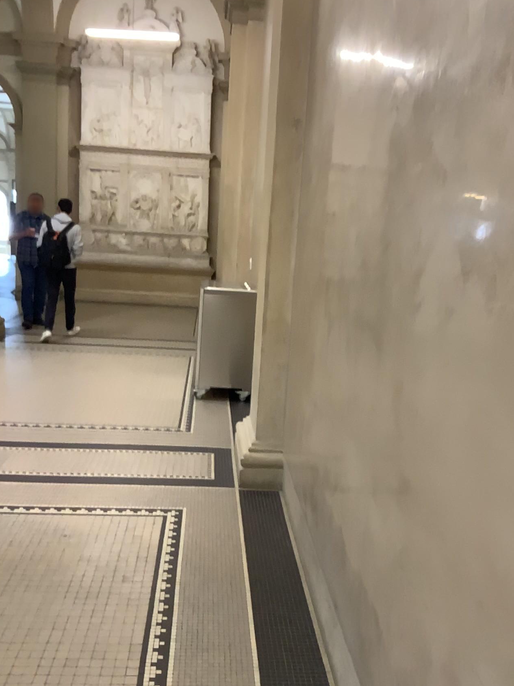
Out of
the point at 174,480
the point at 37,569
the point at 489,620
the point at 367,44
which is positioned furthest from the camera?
the point at 174,480

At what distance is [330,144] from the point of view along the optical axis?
9.32 feet

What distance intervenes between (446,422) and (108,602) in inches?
73.6

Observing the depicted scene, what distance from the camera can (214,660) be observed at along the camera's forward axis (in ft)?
7.70

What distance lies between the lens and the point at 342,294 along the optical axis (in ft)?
8.19

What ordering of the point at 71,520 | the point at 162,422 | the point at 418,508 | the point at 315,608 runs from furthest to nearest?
the point at 162,422, the point at 71,520, the point at 315,608, the point at 418,508

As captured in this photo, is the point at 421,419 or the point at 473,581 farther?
the point at 421,419

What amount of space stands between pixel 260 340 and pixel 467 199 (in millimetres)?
2816

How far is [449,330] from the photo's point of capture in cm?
138

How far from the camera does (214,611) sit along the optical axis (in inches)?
104

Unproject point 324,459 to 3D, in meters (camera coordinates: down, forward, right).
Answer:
(0.47, 2.64, 0.27)

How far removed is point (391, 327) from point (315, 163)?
5.15ft

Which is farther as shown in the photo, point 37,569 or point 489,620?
point 37,569

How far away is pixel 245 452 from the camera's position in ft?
13.6

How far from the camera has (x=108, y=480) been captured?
394 cm

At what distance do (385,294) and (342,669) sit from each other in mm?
1258

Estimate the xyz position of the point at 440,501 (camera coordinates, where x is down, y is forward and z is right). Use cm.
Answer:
(34, 138, 39)

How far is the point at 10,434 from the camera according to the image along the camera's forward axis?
4590 mm

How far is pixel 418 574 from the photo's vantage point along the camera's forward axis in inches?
58.5

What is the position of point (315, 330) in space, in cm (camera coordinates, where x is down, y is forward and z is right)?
(-6, 300, 27)

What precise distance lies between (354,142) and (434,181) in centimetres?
92

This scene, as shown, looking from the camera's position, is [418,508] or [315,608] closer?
[418,508]

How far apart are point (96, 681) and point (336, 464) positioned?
1.11m
